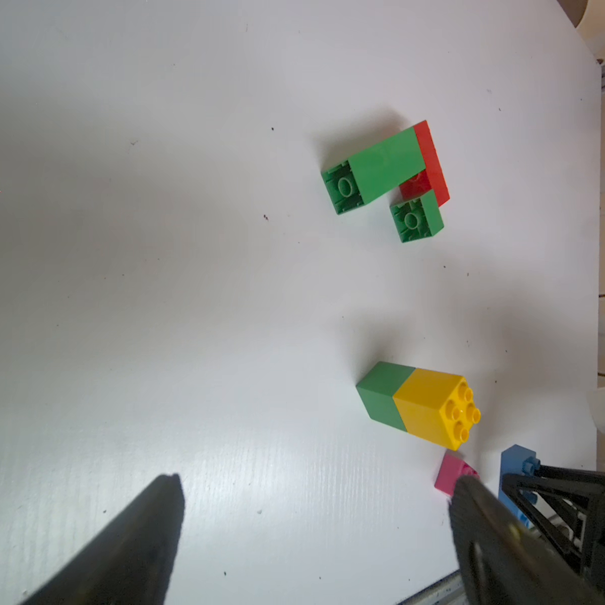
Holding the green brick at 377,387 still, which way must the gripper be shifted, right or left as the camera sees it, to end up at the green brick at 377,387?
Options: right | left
right
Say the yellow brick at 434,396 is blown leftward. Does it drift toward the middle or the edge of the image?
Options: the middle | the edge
the middle
